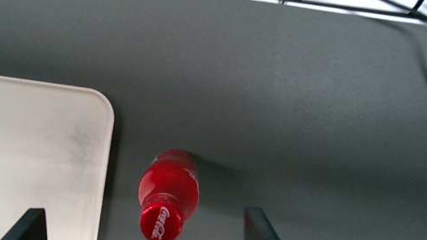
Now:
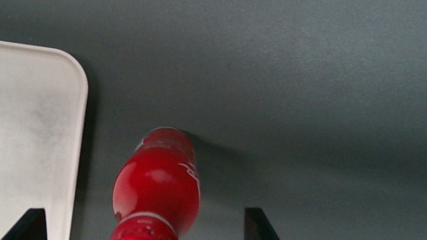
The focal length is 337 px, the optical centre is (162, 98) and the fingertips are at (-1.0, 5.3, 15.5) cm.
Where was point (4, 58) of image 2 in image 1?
[49, 95]
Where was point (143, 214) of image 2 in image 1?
[161, 194]
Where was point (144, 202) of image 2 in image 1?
[161, 190]
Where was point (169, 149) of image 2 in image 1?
[177, 161]
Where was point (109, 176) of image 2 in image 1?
[129, 187]
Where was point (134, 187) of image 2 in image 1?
[153, 181]
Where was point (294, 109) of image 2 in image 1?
[272, 134]
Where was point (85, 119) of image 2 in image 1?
[112, 142]
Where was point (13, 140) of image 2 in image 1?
[54, 159]
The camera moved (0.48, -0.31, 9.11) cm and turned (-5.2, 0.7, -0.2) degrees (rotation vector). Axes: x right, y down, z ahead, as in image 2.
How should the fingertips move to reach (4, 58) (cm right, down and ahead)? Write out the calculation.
Same point in image 1: (49, 95)
Lens distortion: small
Without the rotation = (49, 95) rotated by (5.2, -0.7, 0.2) degrees = (44, 64)
Parallax in x = 44 - 4 = 40 px
Pixels from centre = 44 - 162 = -118 px
Depth = (focal length * move right - pixels from centre * move ahead) / parallax = (337 * 0.48 - (-118) * 9.11) / 40 = (161.76 - (-1074.98)) / 40 = 1236.74 / 40 = 30.9 cm
Right of the camera ~ -14.6 cm
Down from the camera ~ -3.8 cm
Offset = (right, down, depth) - fingertips = (-14.6, -3.8, 30.9) - (-1.0, 5.3, 15.5) = (-13.6, -9.1, 15.4) cm
Would closing now pinch that exact spot? no
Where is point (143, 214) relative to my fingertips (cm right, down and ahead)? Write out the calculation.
Same point in image 1: (161, 194)
Lens distortion: small
Without the rotation = (161, 194) rotated by (5.2, -0.7, 0.2) degrees = (157, 162)
Parallax in y = 162 - 214 = -52 px
Pixels from centre = 162 - 98 = 64 px
Depth = (focal length * move down - pixels from centre * move ahead) / parallax = (337 * (-0.31) - 64 * 9.11) / (-52) = (-104.47 - 583.04) / (-52) = -687.51 / (-52) = 13.2 cm
Right of the camera = (x - centre x) * depth / focal length = (143 - 162) * 13.2 / 337 = -0.7 cm
Down from the camera = (y - centre y) * depth / focal length = (214 - 98) * 13.2 / 337 = 4.5 cm
Offset = (right, down, depth) - fingertips = (-0.7, 4.5, 13.2) - (-1.0, 5.3, 15.5) = (0.3, -0.8, -2.3) cm
Would closing now pinch that exact spot? maybe
